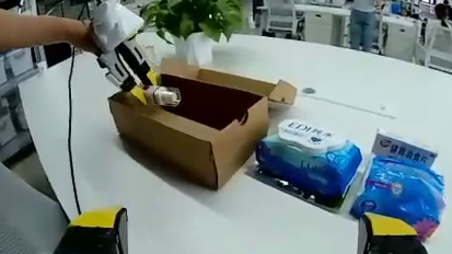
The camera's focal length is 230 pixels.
[INFO] Euclidean the potted plant at (196,15)–the blue packet at (401,188): 74.6 cm
[INFO] required jaw opening for the wipes pack at (305,156): 9.2 cm
